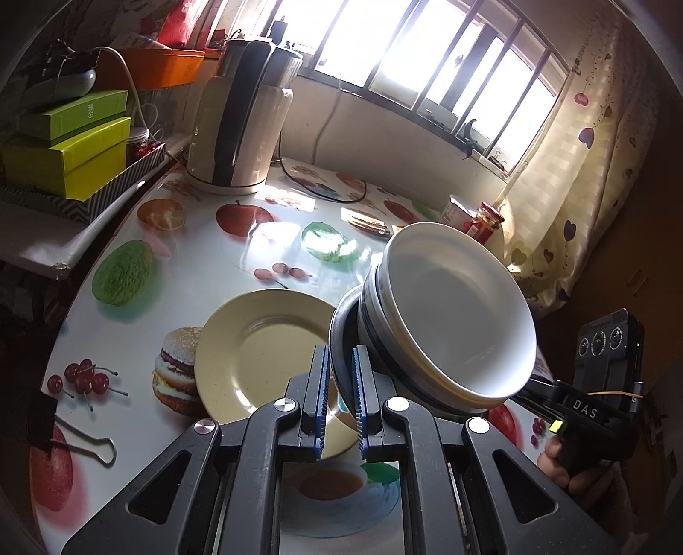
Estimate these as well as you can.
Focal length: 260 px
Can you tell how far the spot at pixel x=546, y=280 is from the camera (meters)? 0.663 m
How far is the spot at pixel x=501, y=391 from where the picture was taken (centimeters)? 10.7 cm
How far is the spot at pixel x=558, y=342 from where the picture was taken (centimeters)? 82.7 cm
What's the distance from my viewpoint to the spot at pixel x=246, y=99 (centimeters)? 21.7 cm
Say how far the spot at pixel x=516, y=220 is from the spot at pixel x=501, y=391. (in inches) 28.0 in
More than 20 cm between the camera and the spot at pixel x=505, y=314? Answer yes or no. no
